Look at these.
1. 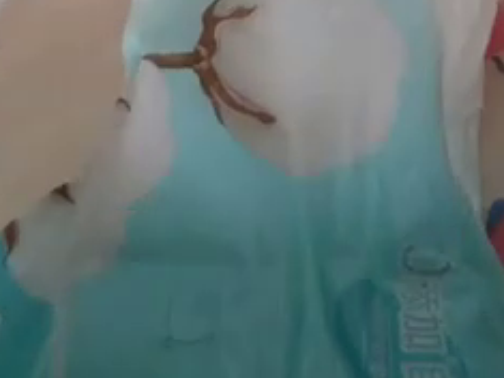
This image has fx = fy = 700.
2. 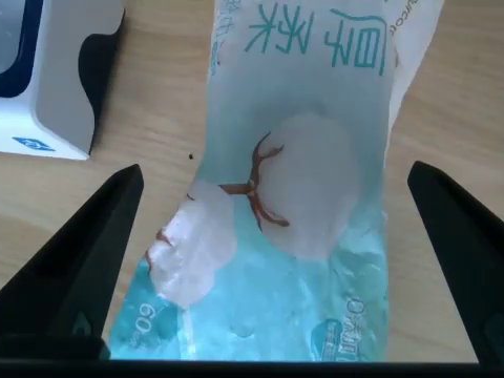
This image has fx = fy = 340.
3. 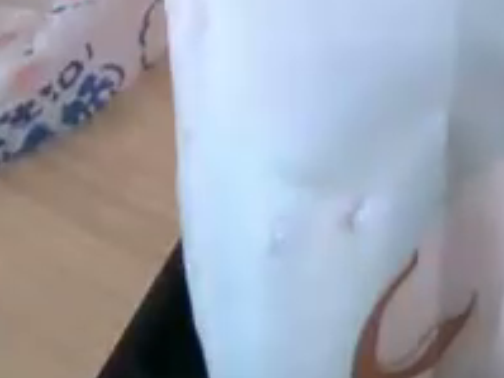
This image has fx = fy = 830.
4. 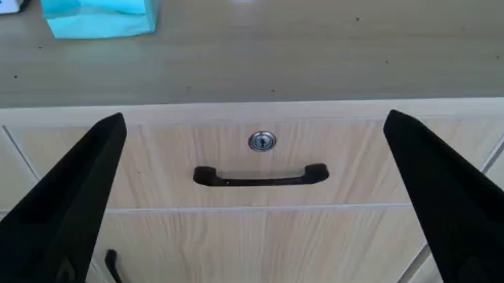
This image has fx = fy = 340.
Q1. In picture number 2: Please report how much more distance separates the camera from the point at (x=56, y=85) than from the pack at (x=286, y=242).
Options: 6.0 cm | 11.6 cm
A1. 6.0 cm

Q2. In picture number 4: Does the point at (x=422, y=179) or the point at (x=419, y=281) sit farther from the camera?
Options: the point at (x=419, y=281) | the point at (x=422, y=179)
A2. the point at (x=419, y=281)

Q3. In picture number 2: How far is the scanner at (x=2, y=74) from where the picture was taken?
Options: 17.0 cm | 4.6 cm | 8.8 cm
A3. 17.0 cm

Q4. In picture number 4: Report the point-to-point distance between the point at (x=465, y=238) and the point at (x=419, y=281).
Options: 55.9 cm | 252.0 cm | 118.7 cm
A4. 55.9 cm

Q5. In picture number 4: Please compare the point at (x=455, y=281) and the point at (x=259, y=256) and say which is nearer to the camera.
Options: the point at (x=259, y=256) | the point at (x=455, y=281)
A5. the point at (x=455, y=281)

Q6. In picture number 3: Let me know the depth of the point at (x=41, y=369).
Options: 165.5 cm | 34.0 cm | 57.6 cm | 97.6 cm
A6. 34.0 cm

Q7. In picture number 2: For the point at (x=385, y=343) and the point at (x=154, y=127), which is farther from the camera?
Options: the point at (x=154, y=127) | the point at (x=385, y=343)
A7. the point at (x=154, y=127)

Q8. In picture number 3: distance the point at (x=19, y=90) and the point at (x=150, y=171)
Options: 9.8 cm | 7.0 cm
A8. 7.0 cm

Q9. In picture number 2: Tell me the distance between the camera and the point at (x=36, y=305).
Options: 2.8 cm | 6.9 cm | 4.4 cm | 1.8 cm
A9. 6.9 cm

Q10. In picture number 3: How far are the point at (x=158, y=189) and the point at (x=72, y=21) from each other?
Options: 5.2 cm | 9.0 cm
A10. 9.0 cm

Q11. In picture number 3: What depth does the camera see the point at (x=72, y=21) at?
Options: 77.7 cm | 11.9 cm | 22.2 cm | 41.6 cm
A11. 41.6 cm

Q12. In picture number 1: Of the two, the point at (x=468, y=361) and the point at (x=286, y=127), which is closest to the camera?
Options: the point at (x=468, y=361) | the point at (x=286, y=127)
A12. the point at (x=468, y=361)

